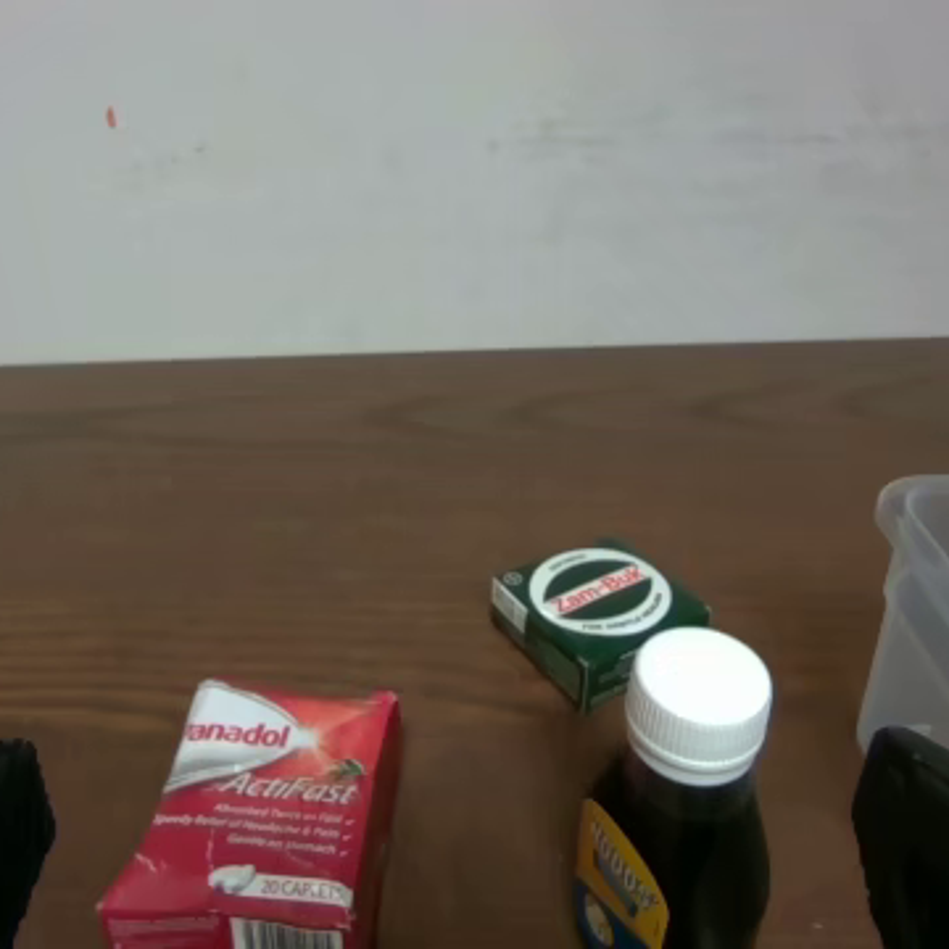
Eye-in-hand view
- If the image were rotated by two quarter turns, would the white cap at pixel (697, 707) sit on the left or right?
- left
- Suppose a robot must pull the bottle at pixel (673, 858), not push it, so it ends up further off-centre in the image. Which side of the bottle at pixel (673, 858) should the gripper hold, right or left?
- right
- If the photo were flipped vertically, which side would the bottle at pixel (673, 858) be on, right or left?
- right
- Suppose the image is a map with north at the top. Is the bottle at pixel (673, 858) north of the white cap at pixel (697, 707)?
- no
